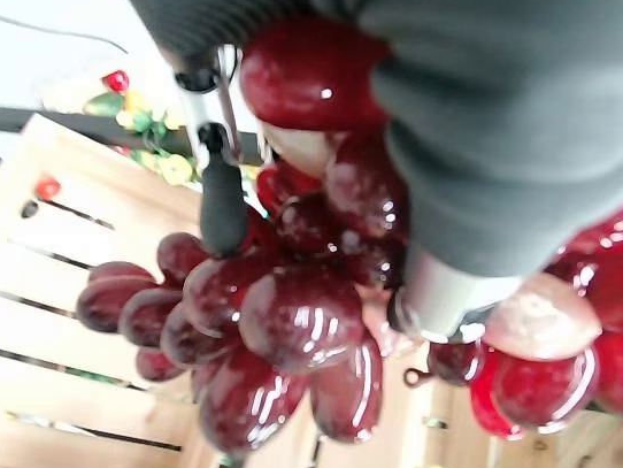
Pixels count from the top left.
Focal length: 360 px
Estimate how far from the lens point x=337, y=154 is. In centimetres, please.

Estimated at 7.5 cm.

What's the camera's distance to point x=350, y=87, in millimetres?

That's 66 mm.

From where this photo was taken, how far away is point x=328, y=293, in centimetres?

Approximately 7.4 cm.

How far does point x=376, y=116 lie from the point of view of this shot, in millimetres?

Point x=376, y=116 sits about 69 mm away.

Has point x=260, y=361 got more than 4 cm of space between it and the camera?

Yes.

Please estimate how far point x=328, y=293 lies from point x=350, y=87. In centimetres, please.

The distance is about 3.9 cm.

